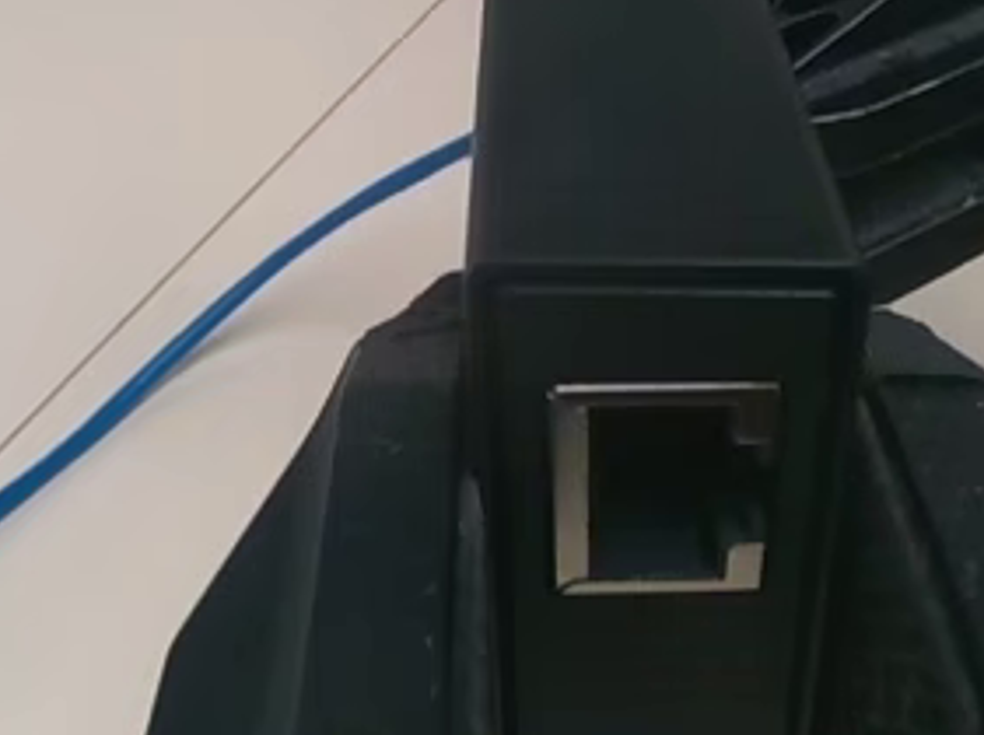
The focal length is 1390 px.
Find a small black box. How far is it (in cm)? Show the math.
Pixel: (667, 278)
Edge pixels: (470, 439), (838, 439)
Span in the image = 838 - 470 = 368 px
Real span ≈ 1.9 cm
Distance = focal length × real span / span in the image = 1390 × 1.9 / 368 = 7.2 cm
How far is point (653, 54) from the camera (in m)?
0.090
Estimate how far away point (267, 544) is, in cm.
7.0
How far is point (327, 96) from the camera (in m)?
0.477
